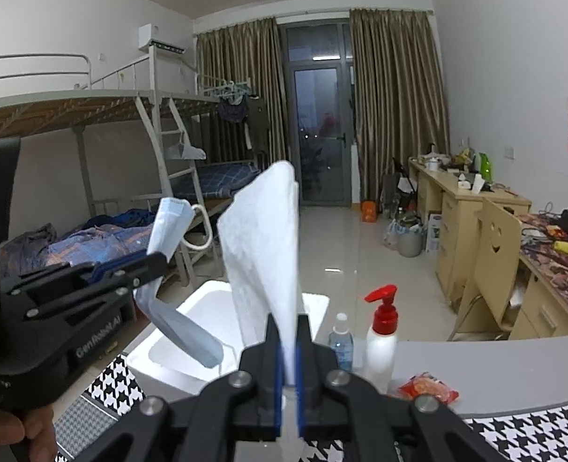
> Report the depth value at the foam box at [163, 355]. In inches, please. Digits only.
10.5
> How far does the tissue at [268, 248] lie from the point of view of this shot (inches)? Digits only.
5.3
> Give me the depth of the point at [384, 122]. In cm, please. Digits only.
315.1
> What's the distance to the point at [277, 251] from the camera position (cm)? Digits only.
12.9
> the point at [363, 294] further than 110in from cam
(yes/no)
no
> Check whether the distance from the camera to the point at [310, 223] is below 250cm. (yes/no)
no
